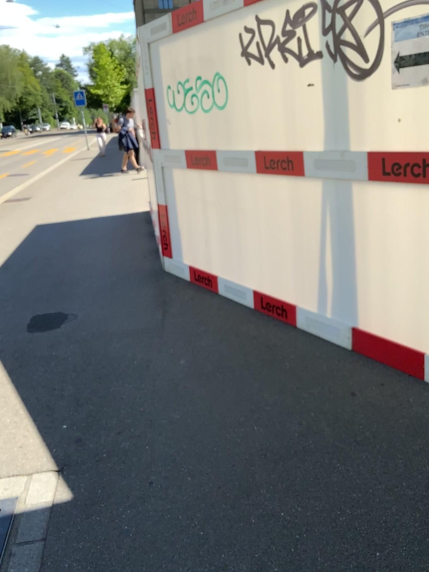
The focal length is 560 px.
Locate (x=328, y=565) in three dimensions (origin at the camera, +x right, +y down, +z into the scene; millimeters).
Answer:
(355, 873, 1773)

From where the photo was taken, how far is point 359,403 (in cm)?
266

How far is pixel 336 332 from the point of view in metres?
3.36

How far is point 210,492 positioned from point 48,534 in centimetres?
60

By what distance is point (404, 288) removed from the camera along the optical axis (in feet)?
9.24

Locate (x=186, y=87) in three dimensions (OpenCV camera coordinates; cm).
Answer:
(-21, -150, 421)

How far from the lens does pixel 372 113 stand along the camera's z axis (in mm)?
2690

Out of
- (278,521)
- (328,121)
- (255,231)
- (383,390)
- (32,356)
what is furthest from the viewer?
(255,231)

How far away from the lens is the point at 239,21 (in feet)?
11.3

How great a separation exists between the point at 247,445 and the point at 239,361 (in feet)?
2.78

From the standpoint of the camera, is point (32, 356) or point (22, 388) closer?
point (22, 388)

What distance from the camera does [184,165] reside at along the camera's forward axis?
4.57m

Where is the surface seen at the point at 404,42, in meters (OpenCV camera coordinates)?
(0.84, -1.08, 2.45)

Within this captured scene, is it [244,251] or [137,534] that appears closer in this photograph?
[137,534]

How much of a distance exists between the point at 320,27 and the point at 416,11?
627 mm

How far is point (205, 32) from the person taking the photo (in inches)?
150

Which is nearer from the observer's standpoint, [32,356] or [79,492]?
[79,492]

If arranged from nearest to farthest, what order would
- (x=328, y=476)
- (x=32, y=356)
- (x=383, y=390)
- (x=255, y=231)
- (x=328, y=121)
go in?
(x=328, y=476) < (x=383, y=390) < (x=328, y=121) < (x=32, y=356) < (x=255, y=231)

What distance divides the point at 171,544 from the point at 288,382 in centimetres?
120

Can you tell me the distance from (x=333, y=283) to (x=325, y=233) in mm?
293

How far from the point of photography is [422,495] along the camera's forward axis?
6.68 feet

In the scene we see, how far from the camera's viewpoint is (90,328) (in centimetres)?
401

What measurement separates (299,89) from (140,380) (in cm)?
185
